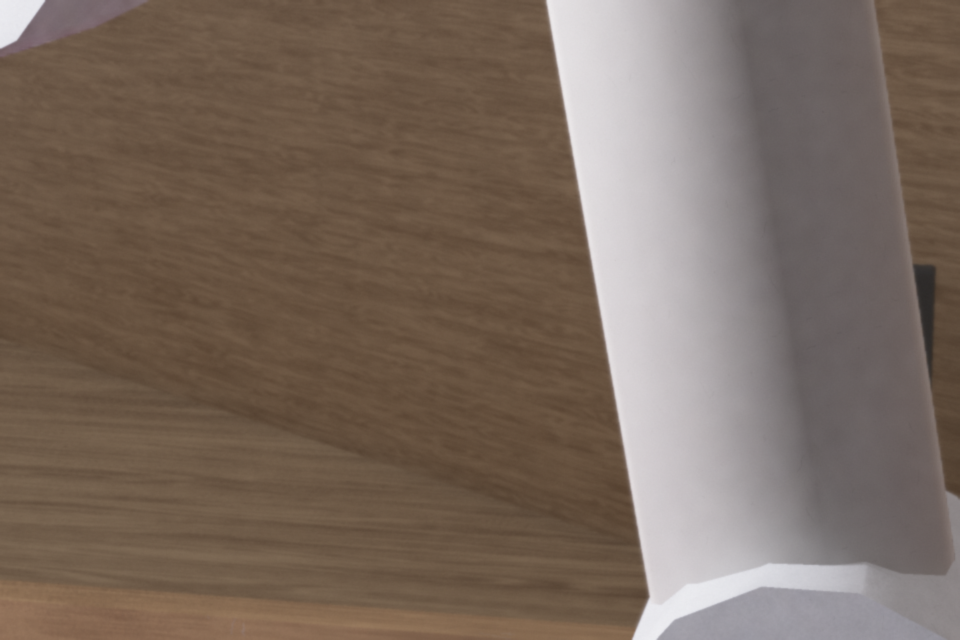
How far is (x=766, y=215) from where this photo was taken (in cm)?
56.5

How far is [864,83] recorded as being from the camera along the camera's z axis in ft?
1.888

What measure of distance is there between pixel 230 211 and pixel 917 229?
1.586 m

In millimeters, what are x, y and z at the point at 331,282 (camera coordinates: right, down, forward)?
(-264, -67, 4251)

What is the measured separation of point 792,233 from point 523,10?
10.617ft

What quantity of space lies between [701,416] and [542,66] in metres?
3.205

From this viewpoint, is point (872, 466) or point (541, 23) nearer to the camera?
point (872, 466)

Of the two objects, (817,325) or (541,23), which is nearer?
(817,325)

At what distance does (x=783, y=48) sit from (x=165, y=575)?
318.8cm

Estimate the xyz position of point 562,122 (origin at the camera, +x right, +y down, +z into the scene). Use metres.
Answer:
(0.129, -0.309, 3.746)

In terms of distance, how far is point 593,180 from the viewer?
58.8cm

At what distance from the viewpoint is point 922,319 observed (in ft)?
9.640

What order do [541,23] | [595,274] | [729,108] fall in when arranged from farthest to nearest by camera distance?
[541,23] → [595,274] → [729,108]

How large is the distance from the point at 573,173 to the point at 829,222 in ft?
10.446

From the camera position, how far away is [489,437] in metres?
4.002

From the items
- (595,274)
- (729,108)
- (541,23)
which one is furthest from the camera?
(541,23)

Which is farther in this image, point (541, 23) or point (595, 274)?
point (541, 23)

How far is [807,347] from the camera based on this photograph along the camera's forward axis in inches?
22.53

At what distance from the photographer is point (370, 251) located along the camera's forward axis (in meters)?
4.155

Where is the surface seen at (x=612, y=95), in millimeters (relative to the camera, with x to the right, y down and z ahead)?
(32, -54, 572)

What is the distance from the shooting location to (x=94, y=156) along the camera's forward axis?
475.2cm

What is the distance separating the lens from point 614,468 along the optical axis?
3.789 m

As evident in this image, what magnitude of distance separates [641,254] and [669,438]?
0.047 m
